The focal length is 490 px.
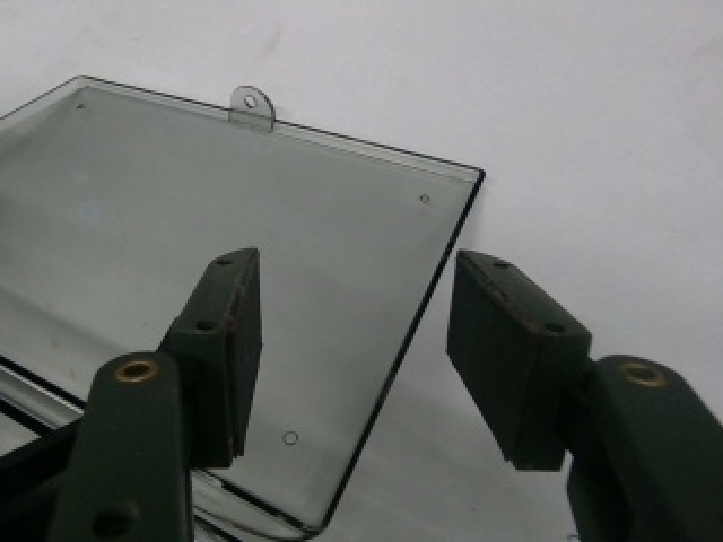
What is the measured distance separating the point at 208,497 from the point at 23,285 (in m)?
0.10

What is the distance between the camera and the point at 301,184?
17.5cm

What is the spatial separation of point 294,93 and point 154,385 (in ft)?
0.52

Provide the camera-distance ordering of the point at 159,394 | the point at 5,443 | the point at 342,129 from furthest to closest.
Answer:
the point at 342,129 > the point at 5,443 > the point at 159,394

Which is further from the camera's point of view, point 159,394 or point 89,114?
point 89,114

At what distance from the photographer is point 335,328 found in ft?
0.49

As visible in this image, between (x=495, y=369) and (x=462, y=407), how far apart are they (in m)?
0.06

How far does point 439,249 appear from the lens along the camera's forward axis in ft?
0.52

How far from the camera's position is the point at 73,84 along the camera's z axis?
0.21 meters

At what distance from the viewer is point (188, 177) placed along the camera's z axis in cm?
18.2

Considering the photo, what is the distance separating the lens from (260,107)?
0.639 feet

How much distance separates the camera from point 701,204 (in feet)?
0.52

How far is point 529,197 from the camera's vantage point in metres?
0.17

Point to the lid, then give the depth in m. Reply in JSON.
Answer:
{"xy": [177, 204], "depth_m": 0.176}

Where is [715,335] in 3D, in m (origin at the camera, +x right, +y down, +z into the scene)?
(0.094, 0.017, 0.140)

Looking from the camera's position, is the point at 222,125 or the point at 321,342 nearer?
the point at 321,342

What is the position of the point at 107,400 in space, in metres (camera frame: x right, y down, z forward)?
(-0.032, 0.016, 0.059)

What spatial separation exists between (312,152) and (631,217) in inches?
4.21
